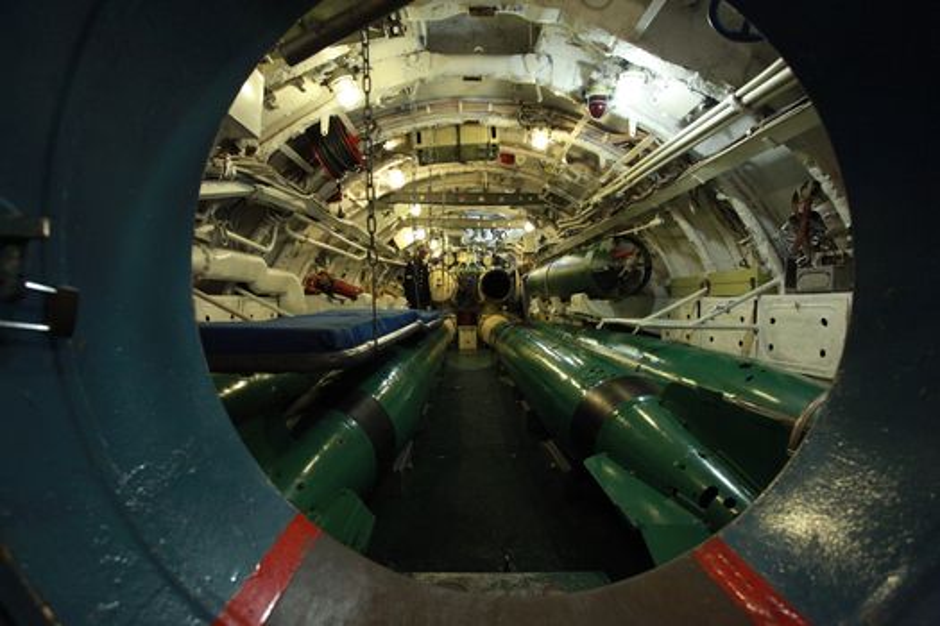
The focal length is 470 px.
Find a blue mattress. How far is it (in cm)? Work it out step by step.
Position in the image: (305, 331)
Endpoints: (203, 342), (439, 317)
Span in pixels = √((439 − 203)² + (342 − 317)²) = 237 px
Real span ≈ 98.5 cm
Distance = focal length × real span / span in pixels = 470 × 98.5 / 237 = 195.3 cm
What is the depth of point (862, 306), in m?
1.23
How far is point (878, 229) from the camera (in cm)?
119.9
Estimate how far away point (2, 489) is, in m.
0.87
